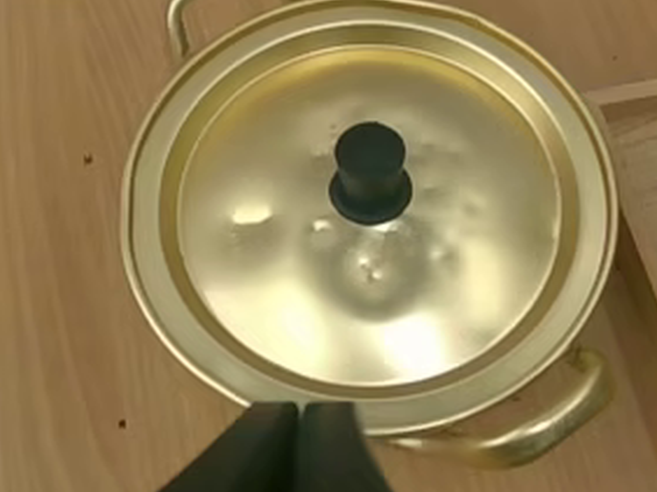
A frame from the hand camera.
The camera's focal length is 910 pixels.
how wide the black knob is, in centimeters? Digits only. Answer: 2.3
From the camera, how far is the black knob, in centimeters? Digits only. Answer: 28.9
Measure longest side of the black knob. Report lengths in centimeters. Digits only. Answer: 3.5
